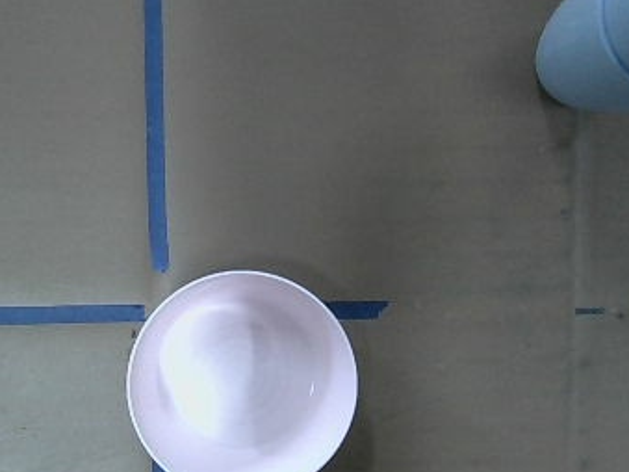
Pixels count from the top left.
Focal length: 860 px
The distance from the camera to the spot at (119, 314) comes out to 0.47 meters.
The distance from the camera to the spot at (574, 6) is 0.43 meters.
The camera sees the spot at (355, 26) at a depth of 0.49 meters.
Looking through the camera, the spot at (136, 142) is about 0.48 meters away.
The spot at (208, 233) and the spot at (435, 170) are 0.13 meters apart.
